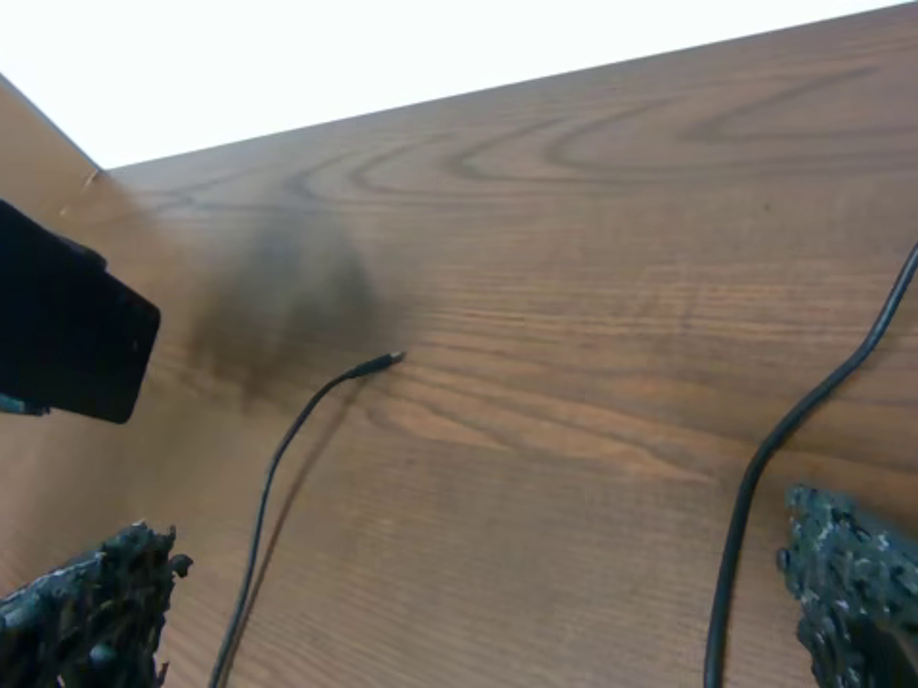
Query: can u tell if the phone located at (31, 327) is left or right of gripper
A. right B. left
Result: B.
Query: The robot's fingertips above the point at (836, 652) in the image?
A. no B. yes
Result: B.
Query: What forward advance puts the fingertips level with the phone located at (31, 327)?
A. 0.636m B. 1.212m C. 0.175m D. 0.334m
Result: C.
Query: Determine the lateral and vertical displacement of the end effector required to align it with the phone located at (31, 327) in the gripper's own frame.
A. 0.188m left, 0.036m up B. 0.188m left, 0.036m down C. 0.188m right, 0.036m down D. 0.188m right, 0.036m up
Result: B.
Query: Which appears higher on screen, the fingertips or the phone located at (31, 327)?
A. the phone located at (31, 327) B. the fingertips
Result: A.
